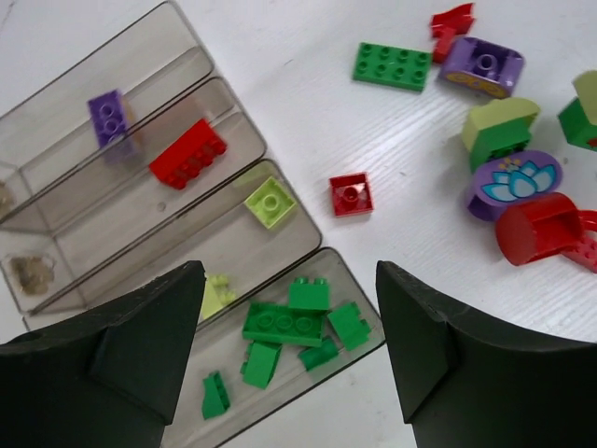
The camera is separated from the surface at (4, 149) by 36 cm.
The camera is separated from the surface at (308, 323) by 29 cm.
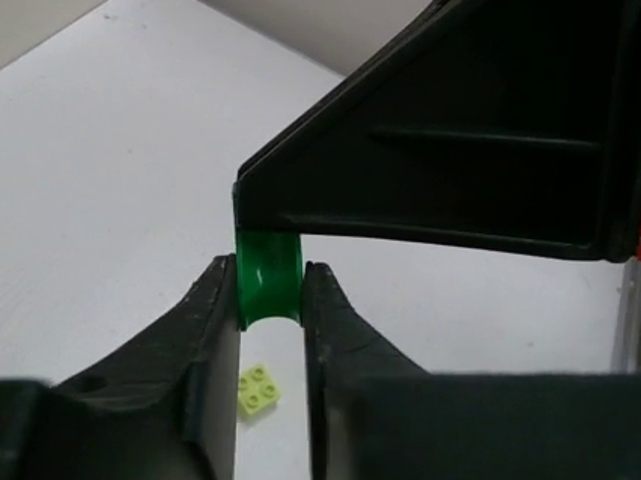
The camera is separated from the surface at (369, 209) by 14 cm.
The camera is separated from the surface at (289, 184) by 14 cm.
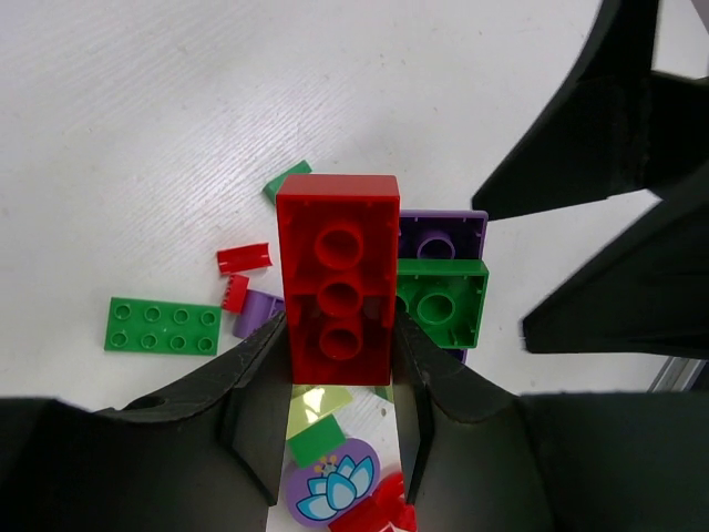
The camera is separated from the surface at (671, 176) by 18 cm.
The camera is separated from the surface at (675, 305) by 11 cm.
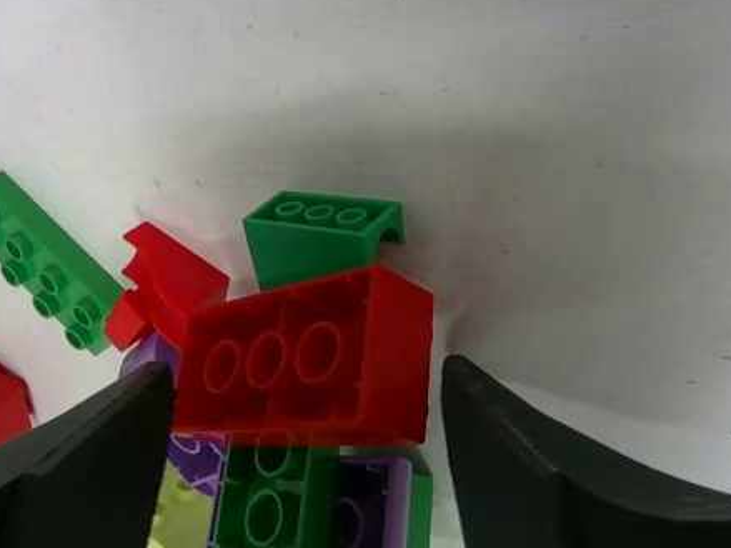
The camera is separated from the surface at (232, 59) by 14 cm.
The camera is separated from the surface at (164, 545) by 21 cm.
